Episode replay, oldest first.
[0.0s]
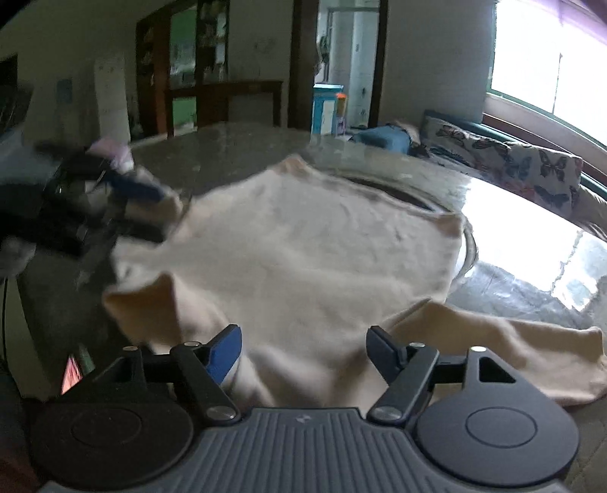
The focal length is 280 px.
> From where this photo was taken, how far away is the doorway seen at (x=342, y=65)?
~11.7 feet
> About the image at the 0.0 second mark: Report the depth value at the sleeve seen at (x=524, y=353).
~0.5 feet
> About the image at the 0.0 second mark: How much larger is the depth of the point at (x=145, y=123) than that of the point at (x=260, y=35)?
~5.6 feet
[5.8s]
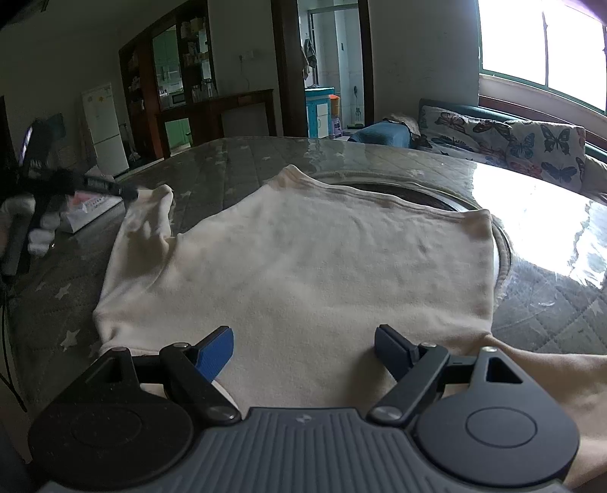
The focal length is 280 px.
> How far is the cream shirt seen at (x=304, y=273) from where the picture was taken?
~0.7 feet
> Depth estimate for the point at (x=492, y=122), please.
~4.1 feet
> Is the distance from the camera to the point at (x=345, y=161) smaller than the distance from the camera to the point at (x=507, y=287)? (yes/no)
no
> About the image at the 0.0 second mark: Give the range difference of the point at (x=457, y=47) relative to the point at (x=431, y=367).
~4.0 feet
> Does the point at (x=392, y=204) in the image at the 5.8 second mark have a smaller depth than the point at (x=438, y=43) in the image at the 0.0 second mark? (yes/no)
yes
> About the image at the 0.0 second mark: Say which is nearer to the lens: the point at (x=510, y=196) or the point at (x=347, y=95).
the point at (x=510, y=196)
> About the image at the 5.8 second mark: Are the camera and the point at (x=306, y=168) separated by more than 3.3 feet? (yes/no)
no
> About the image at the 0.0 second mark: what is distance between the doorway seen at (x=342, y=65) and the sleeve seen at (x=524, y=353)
~15.3 feet
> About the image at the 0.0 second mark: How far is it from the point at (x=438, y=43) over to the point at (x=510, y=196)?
~5.8 feet
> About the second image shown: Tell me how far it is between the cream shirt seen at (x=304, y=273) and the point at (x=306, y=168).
~0.9 feet
